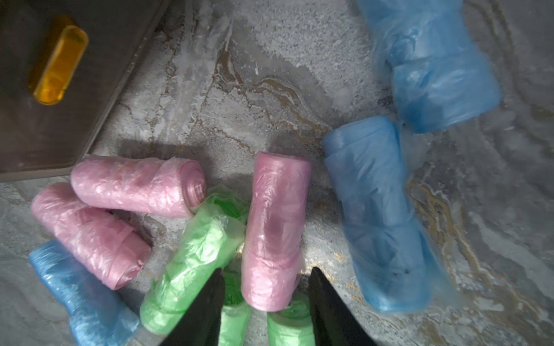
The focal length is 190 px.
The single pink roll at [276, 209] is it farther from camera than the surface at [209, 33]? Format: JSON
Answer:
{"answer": false}
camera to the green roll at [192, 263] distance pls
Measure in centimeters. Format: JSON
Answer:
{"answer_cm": 14}
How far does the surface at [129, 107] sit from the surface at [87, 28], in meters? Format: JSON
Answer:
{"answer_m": 0.06}
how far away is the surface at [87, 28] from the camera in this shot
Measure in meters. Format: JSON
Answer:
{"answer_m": 0.12}
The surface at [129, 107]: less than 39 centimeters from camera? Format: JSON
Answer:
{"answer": true}
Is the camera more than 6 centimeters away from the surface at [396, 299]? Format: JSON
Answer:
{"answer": true}
